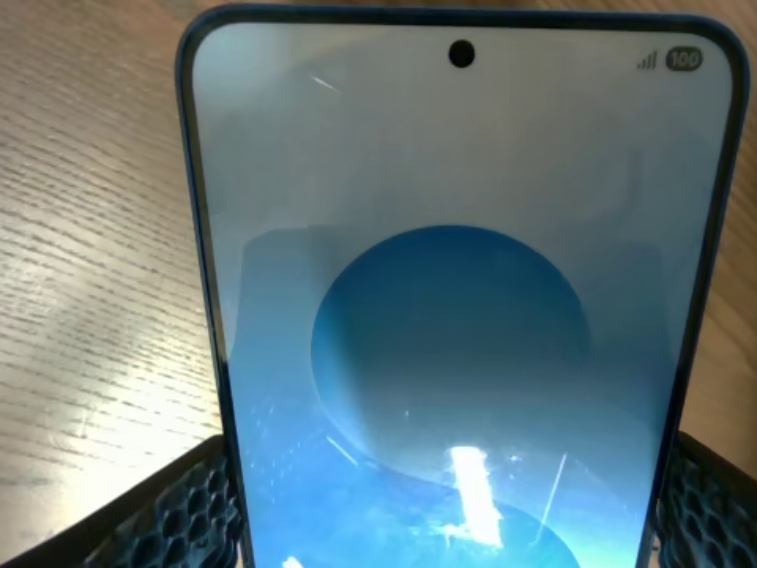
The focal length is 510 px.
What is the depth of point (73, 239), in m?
0.19
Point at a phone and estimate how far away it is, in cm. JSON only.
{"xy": [459, 164], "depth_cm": 7.1}
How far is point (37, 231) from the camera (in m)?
0.18
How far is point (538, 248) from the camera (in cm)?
7.5
